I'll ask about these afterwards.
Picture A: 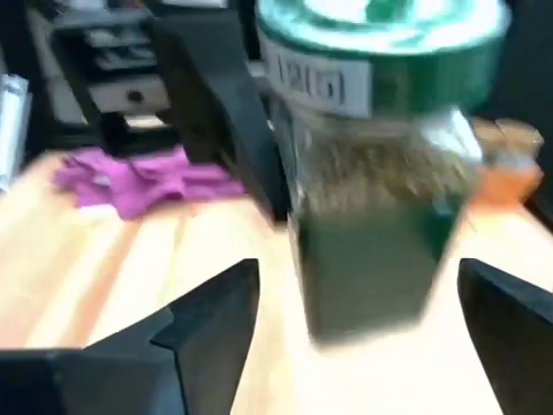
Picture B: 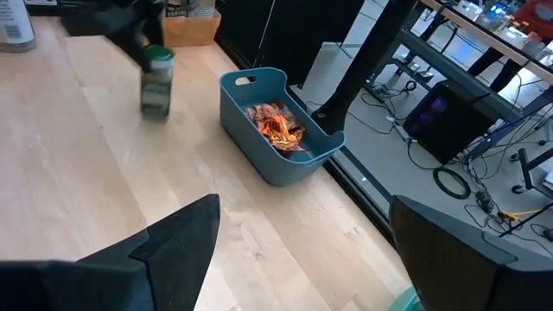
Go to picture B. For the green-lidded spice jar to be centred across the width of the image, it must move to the right.
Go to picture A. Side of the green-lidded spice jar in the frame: right.
